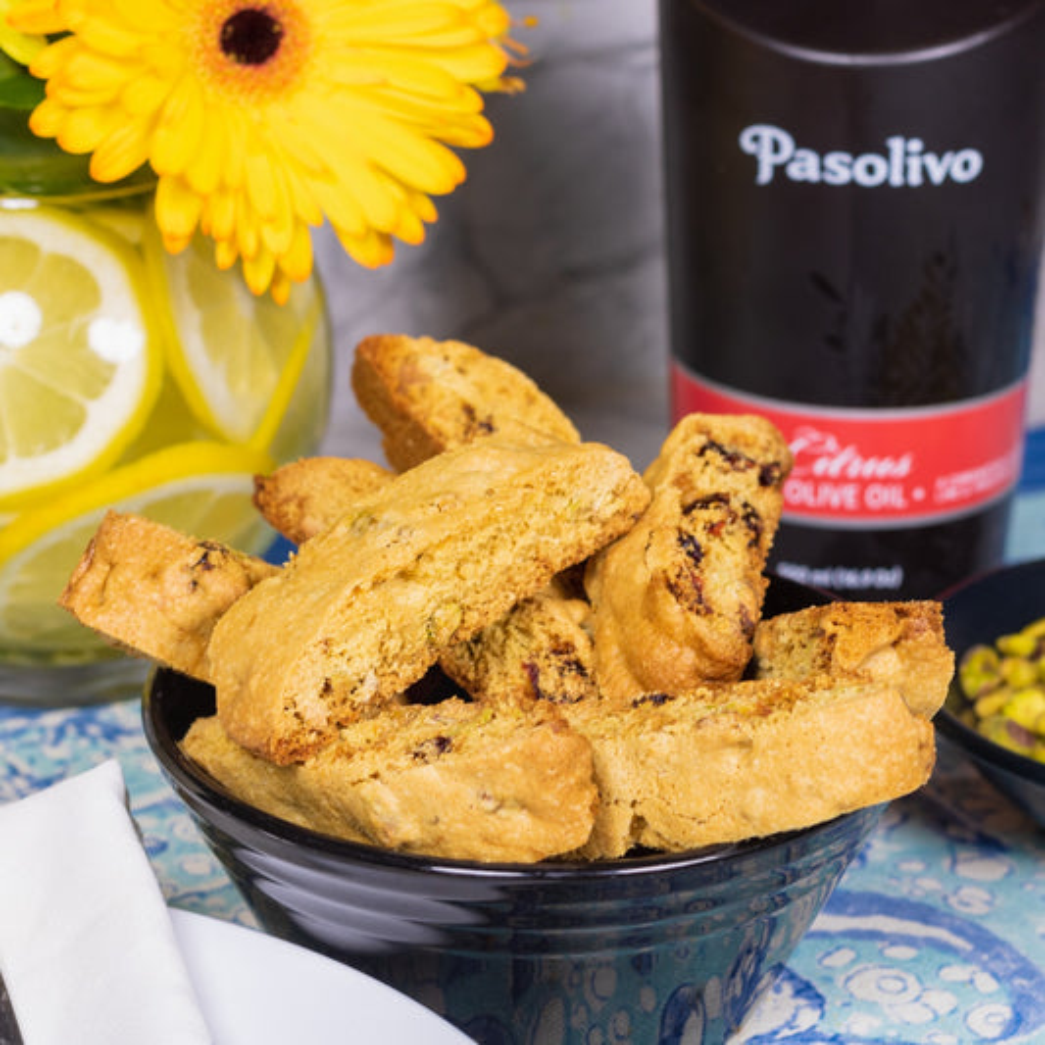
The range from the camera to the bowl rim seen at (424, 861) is 0.37 m.
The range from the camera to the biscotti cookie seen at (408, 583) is 0.40 m.
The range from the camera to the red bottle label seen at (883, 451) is 0.56 m.
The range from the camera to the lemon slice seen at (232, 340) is 0.52 m.
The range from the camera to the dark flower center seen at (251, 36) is 0.48 m.
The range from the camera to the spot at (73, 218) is 0.50 m.
